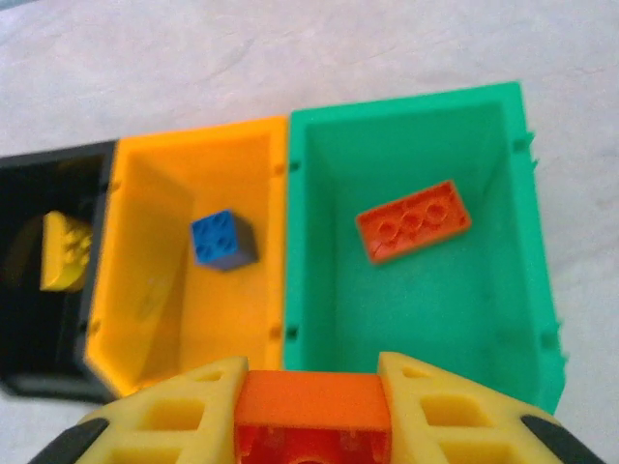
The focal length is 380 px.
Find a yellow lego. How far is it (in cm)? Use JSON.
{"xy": [68, 237], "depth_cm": 31.0}
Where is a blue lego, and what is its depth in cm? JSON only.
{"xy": [222, 236], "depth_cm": 25.2}
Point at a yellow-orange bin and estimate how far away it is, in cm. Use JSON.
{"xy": [170, 314], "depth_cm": 27.9}
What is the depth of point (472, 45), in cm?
27.8
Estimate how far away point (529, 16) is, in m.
0.271
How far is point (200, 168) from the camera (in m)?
0.270
